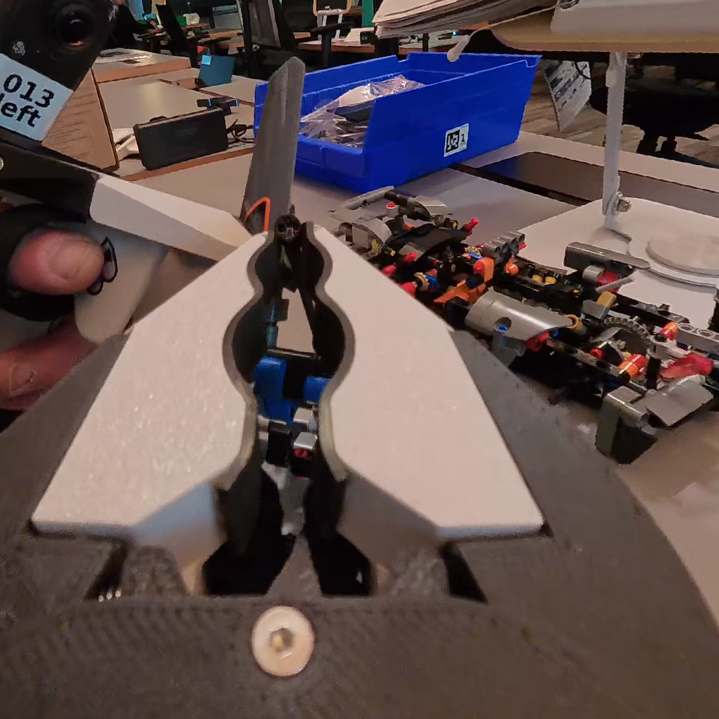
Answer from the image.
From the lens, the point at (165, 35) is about 159 inches away.
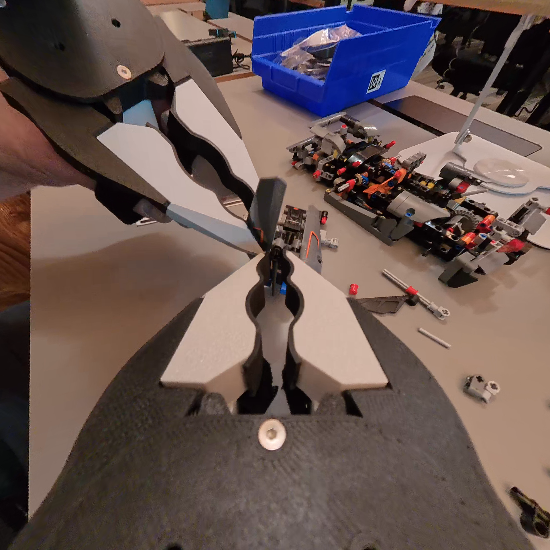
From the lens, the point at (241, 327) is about 3 inches away.
